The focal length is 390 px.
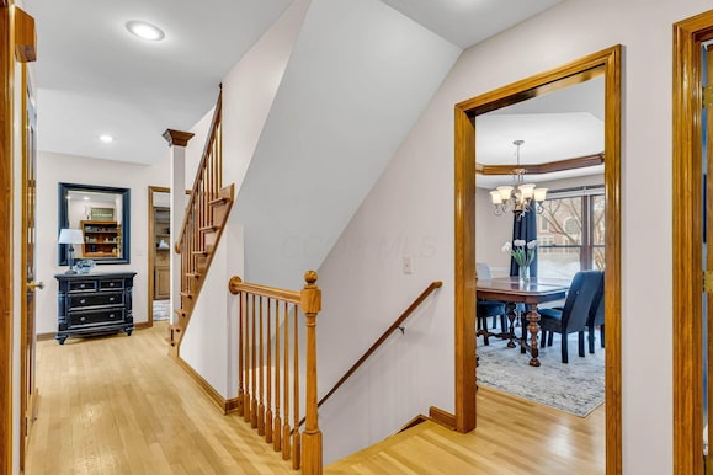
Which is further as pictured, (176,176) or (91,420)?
(176,176)

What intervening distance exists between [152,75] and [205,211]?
108 cm

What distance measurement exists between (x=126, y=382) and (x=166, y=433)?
1170 millimetres

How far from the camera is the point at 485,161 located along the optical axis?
18.8 ft

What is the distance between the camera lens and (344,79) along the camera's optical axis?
2275 mm

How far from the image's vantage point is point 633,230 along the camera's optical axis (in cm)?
166

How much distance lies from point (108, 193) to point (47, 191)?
2.14 ft

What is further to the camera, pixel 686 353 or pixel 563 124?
pixel 563 124

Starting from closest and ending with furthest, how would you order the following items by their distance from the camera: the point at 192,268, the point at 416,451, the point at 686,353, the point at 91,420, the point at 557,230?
the point at 686,353 → the point at 416,451 → the point at 91,420 → the point at 192,268 → the point at 557,230

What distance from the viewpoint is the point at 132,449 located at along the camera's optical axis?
83.8 inches

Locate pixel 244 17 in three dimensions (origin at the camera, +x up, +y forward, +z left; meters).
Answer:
(1.22, 2.17, 0.62)

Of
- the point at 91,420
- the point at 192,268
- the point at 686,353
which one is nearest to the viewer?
the point at 686,353

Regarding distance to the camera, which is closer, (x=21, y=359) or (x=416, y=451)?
(x=21, y=359)

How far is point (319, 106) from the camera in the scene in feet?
7.72

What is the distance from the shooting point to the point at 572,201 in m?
6.27

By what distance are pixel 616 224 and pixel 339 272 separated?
2.18m

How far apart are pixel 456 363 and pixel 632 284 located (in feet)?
3.45

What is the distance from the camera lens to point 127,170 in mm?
5376

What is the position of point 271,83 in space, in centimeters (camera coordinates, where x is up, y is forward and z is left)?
(88, 222, 48)

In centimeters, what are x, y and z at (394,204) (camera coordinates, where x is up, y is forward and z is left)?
(24, 282, -28)

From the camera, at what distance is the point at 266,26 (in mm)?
2236

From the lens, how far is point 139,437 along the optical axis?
2268 millimetres

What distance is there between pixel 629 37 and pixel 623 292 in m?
1.11
